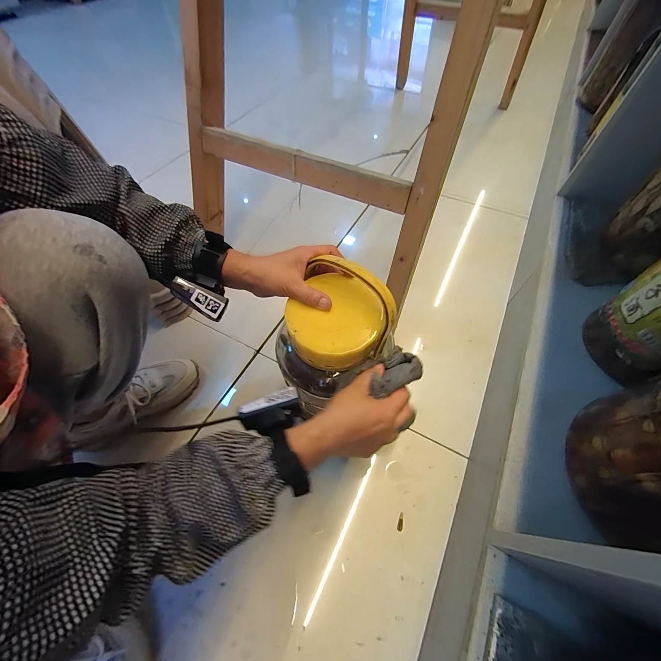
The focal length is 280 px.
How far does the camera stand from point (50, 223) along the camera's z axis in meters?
0.235

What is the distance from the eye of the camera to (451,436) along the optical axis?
55.2 cm

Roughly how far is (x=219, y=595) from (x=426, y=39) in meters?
1.930

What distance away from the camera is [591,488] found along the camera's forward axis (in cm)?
34.1

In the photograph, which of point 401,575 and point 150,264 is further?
point 401,575

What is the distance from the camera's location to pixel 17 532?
0.191 metres

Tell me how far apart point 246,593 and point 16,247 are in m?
0.526

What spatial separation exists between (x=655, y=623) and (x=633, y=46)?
1378mm

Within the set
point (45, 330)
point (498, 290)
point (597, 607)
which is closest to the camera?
point (45, 330)

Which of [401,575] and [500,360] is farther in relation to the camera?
[500,360]

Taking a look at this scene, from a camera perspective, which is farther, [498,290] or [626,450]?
[498,290]

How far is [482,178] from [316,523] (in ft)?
4.753

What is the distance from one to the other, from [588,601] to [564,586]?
0.066ft

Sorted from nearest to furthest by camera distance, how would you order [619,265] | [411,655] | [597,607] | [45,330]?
[45,330] < [597,607] < [411,655] < [619,265]

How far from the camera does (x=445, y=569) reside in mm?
423

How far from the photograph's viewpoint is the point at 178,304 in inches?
25.95

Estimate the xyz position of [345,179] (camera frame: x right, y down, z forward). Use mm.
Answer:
(25, -261, 491)

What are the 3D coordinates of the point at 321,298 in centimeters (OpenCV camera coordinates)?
(-1.1, -3.9, 34.9)

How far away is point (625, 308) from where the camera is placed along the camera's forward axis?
0.417m

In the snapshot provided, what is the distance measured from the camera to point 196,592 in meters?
0.434

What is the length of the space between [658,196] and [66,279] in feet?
2.731

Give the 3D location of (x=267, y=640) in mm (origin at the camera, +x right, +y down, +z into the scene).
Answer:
(-91, 443, 407)

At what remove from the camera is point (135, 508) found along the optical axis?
0.239 m
